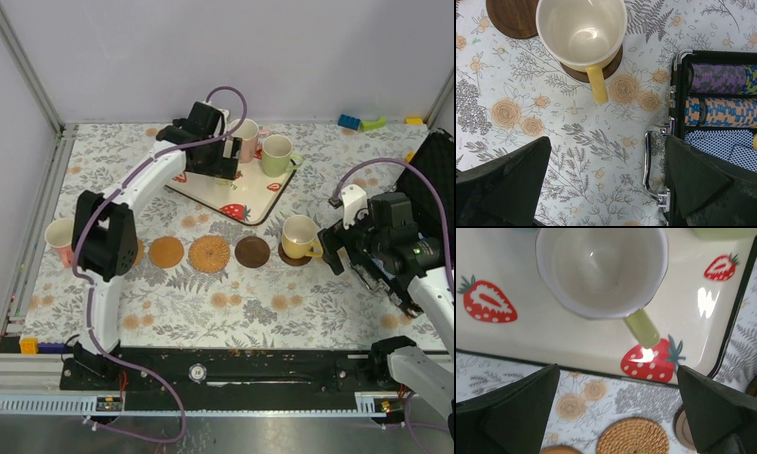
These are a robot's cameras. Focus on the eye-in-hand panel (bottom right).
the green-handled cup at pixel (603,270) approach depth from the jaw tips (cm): 13
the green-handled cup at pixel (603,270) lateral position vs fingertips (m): left 0.02
